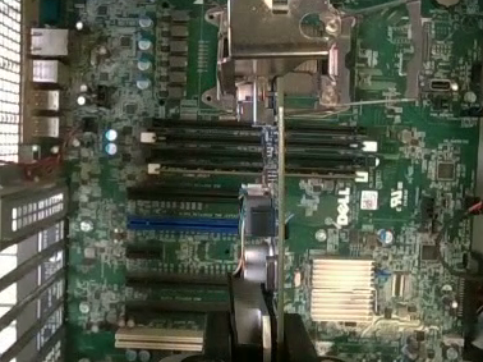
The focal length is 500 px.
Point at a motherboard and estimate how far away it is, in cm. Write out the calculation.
Location: (168, 142)
Edge pixels: (67, 148), (477, 147)
Span in the image = √((477 - 67)² + (148 - 147)²) = 410 px
Physical span ≈ 28.3 cm
Distance = focal length · physical span / span in the image = 500 · 28.3 / 410 = 34.5 cm
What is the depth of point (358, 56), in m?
0.34
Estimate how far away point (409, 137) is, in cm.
34.4
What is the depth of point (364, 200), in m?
0.35
